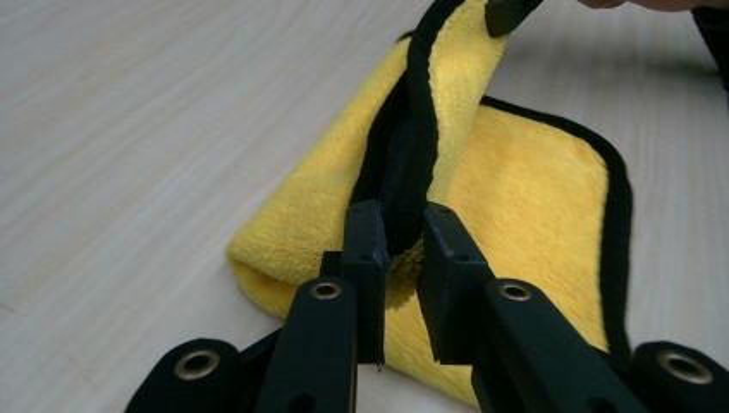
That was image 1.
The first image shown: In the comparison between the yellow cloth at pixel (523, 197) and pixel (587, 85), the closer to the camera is the yellow cloth at pixel (523, 197).
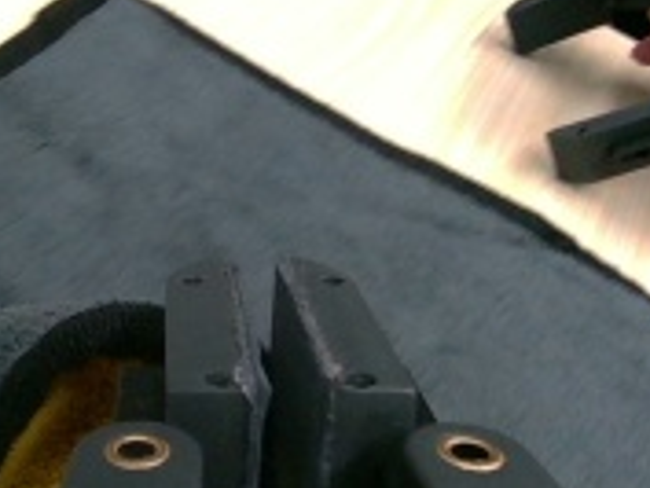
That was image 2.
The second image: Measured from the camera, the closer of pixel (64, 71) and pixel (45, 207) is pixel (45, 207).
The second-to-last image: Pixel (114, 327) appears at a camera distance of sixteen centimetres.
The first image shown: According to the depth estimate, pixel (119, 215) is nineteen centimetres from the camera.
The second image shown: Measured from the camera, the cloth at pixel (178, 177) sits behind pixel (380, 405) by sixteen centimetres.
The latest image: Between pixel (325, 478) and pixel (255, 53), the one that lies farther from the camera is pixel (255, 53).
